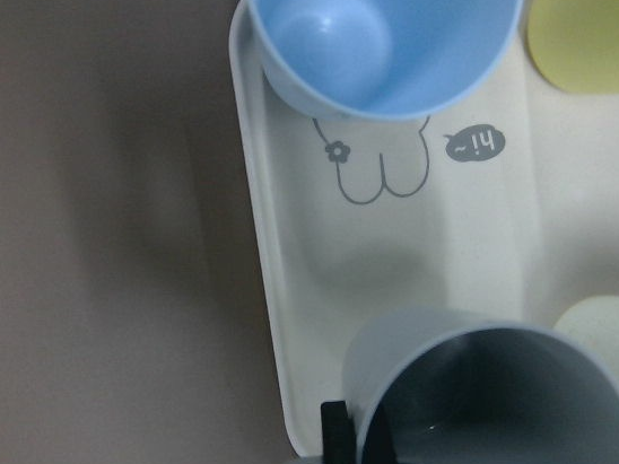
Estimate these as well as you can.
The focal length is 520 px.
Estimate the depth separation of the cup at x=499, y=414 relative to point x=337, y=454. Answer in cm. Answer in a sentence. Don't guess: give "null" if it isn't shown.
Depth difference is 8 centimeters.
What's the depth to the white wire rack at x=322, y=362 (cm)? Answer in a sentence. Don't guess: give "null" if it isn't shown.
null
At which pixel can you see the tray, and how far away, in cm? Don't guess: give "null" if it isn't shown.
x=285, y=313, 23 centimeters
